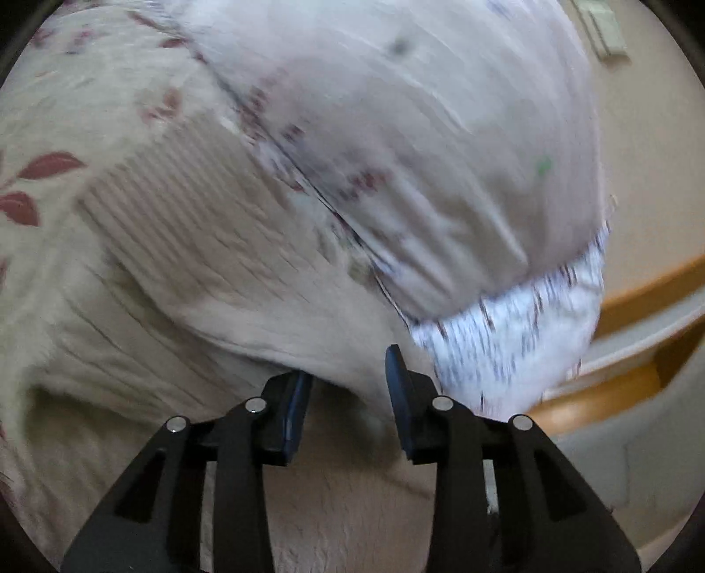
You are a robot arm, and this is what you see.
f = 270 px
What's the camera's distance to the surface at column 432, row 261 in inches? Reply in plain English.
Estimated at 10.0 in.
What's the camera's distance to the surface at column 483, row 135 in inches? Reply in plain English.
Estimated at 6.0 in.
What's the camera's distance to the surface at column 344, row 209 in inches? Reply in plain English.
Estimated at 9.0 in.
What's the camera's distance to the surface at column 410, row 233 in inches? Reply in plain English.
Estimated at 9.1 in.
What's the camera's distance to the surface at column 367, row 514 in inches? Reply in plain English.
Estimated at 6.0 in.
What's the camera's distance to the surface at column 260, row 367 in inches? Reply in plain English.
Estimated at 4.6 in.
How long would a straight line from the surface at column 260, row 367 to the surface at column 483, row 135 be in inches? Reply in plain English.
About 7.9 in, straight-line.
